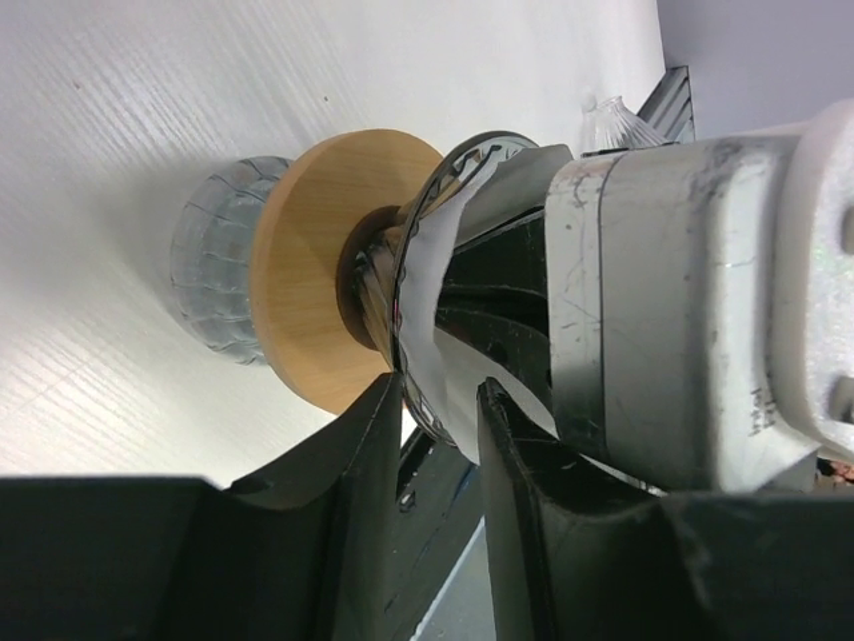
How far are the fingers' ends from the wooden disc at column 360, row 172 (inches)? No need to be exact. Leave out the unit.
4
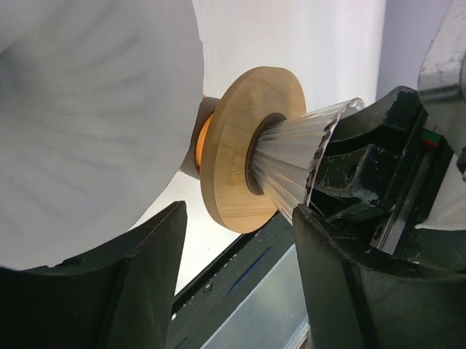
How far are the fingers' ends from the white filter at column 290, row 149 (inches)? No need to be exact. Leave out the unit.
2
